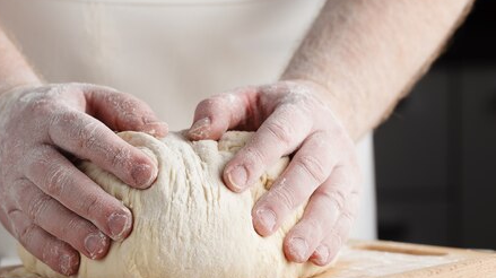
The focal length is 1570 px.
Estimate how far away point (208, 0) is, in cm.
128.4
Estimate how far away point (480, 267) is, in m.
0.935
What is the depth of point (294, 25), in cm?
132.7
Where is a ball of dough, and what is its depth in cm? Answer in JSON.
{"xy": [188, 228], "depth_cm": 100.7}
